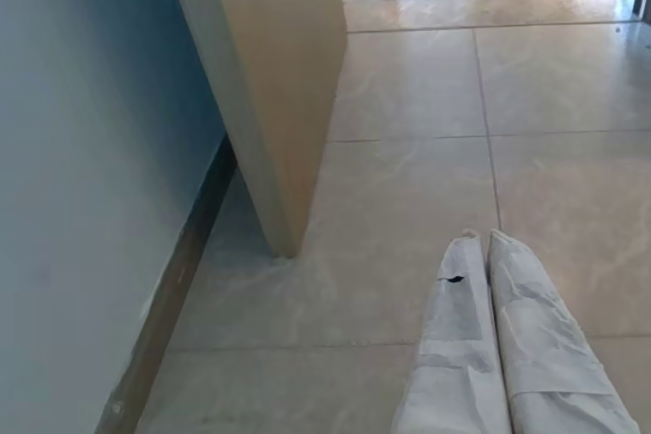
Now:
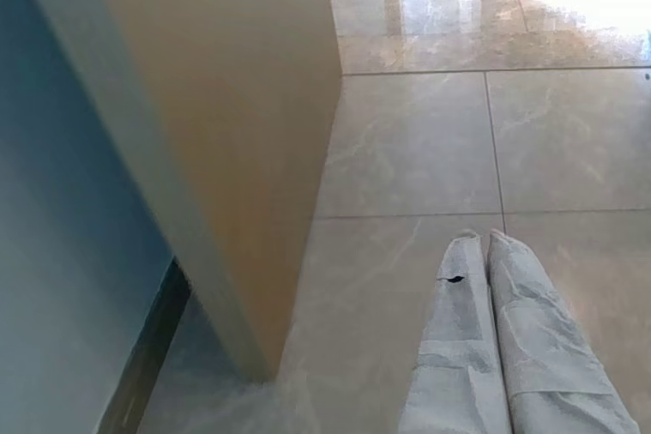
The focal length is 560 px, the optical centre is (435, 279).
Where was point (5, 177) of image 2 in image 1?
[101, 62]
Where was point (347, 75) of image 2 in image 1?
[352, 33]
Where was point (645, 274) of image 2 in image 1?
[607, 177]
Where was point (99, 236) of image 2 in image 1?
[159, 128]
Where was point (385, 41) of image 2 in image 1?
[384, 5]
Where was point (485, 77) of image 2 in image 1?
[473, 32]
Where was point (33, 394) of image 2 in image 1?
[119, 233]
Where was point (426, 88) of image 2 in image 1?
[422, 42]
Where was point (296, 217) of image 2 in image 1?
[313, 133]
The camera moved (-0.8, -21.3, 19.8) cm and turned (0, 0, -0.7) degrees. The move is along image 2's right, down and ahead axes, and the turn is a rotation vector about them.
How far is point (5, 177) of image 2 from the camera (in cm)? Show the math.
In image 1: (101, 62)
Lens distortion: small
Without the rotation = (101, 62) rotated by (0, 0, 0.7) degrees = (104, 58)
Disparity in y = 58 − 177 = -119 px
Pixels from centre = 58 − 279 = -221 px
Depth = (focal length × move down − pixels from centre × move ahead) ÷ disparity = (560 × (-21.3) − (-221) × 19.8) ÷ (-119) = (-11928 − (-4375.8)) ÷ (-119) = -7552.2 ÷ (-119) = 63.5 cm
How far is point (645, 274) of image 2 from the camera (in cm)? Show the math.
In image 1: (607, 177)
Lens distortion: small
Without the rotation = (607, 177) rotated by (0, 0, 0.7) degrees = (608, 179)
Disparity in y = 179 − 274 = -95 px
Pixels from centre = 179 − 279 = -100 px
Depth = (focal length × move down − pixels from centre × move ahead) ÷ disparity = (560 × (-21.3) − (-100) × 19.8) ÷ (-95) = (-11928 − (-1980)) ÷ (-95) = -9948 ÷ (-95) = 104.7 cm
